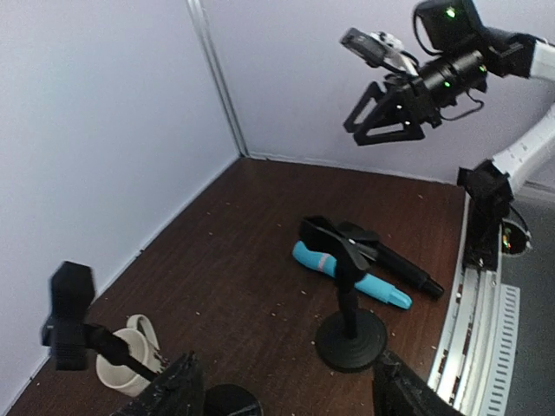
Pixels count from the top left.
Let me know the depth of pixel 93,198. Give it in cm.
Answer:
60 centimeters.
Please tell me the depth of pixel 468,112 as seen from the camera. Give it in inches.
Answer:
22 inches.
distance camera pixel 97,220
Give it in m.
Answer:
0.62 meters.
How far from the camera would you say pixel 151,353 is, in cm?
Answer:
33 centimeters.
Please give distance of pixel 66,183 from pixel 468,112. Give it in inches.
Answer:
37 inches.
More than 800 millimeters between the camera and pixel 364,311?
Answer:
No.
